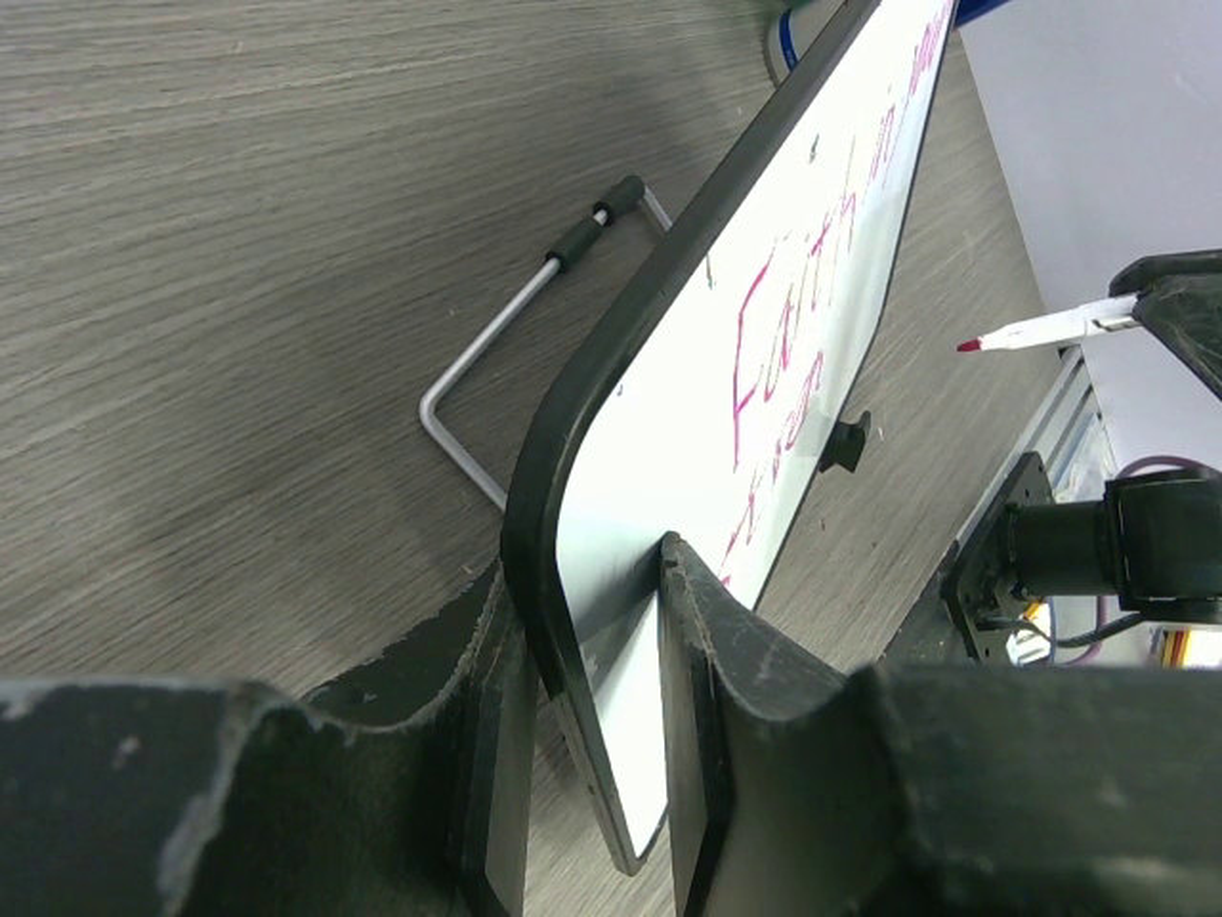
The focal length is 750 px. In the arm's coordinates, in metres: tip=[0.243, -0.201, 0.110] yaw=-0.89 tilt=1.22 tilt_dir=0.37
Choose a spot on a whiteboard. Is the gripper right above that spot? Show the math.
Whiteboard: at (684, 421)
Where the gripper would land: (385, 581)
Error right in the picture ≈ 0.000 m
Error up in the picture ≈ 0.022 m
Picture right, in the arm's axes = (cos(yaw), sin(yaw)) = (cos(-0.89), sin(-0.89)) = (0.629, -0.777)
Picture up, in the arm's axes = (-sin(yaw), cos(yaw)) = (0.777, 0.629)
Move = error right × picture right + error up × picture up = 0.000 × (0.629, -0.777) + 0.022 × (0.777, 0.629) = (0.017, 0.014) m
Target = tip + move = (0.243, -0.201) + (0.017, 0.014) = (0.260, -0.187) m
Distance to move = √(0.017² + 0.014²) = 0.022 m
Lined up (within 0.02 m)? 0.022 ≥ 0.02, so no
